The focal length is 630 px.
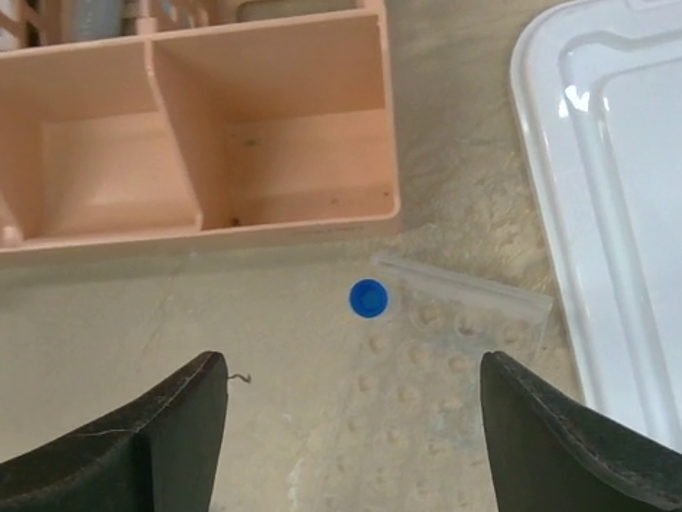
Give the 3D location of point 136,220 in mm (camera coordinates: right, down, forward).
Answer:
(-90, -15, 282)

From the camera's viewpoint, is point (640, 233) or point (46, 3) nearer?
point (640, 233)

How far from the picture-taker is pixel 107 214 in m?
0.284

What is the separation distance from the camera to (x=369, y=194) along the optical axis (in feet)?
0.975

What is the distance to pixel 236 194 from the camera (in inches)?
11.98

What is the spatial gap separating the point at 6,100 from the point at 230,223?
104 millimetres

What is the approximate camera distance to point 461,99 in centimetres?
30.0

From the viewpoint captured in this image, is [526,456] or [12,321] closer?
[526,456]

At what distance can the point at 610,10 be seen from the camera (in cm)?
28.4

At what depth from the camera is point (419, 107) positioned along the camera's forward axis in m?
0.302

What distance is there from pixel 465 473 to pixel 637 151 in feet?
0.528

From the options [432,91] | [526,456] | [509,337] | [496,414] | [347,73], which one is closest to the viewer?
[526,456]

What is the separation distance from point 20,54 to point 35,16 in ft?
0.278

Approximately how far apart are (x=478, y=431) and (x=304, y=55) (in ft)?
0.577

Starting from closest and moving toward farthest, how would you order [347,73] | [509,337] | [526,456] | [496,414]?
1. [526,456]
2. [496,414]
3. [347,73]
4. [509,337]

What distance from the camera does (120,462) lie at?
8.3 centimetres

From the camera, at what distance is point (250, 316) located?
298mm

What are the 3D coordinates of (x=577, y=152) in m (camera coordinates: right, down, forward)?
(0.104, -0.045, 0.275)

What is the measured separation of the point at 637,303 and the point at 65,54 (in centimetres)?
24.4

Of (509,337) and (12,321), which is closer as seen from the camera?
(509,337)

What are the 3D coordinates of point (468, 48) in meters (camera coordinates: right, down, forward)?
(0.061, -0.098, 0.303)

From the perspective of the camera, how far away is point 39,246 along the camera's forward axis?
0.270m

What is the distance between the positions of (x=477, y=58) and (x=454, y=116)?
0.030 meters
